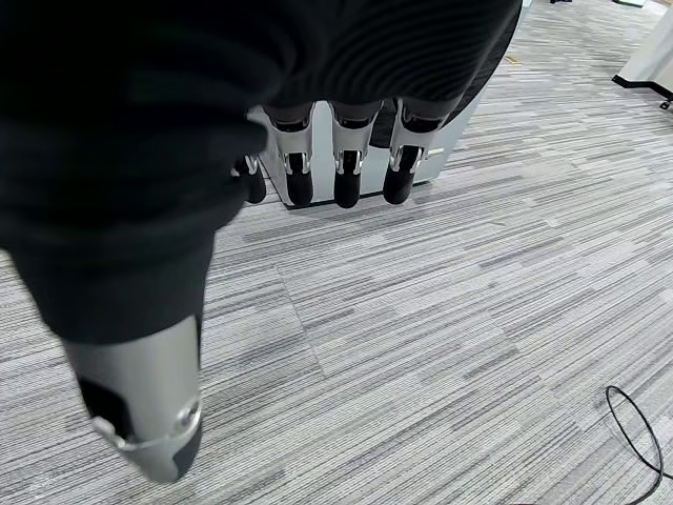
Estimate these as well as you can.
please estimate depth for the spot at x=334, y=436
about 59.5 centimetres
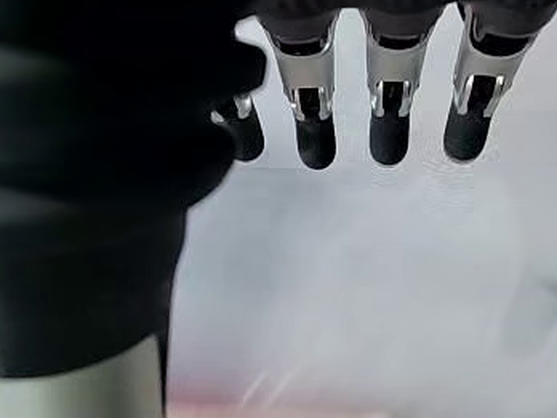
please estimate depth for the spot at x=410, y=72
about 15.1 centimetres
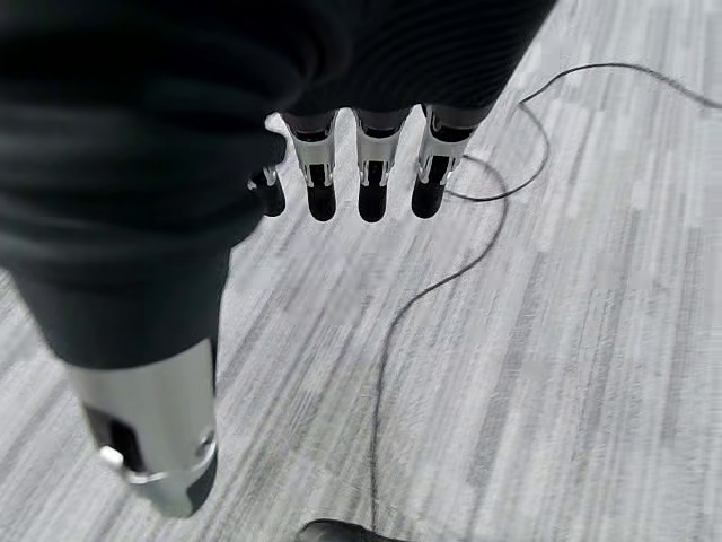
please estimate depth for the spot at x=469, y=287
about 63.4 centimetres
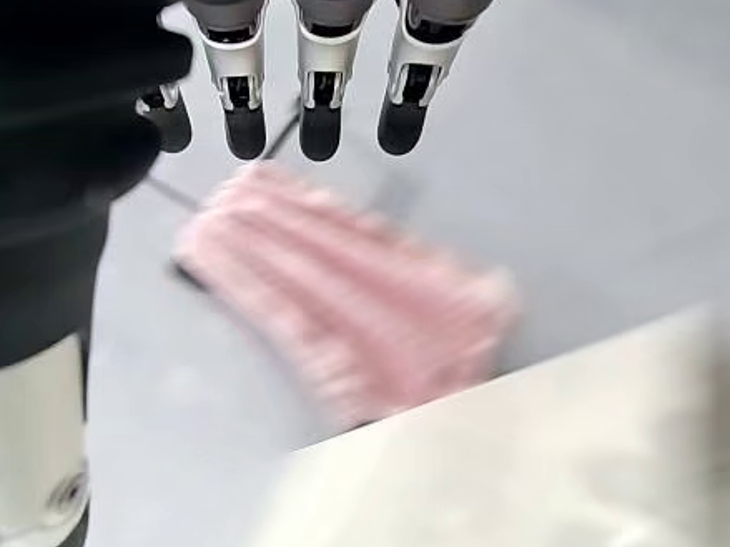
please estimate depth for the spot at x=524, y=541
about 20.0 centimetres
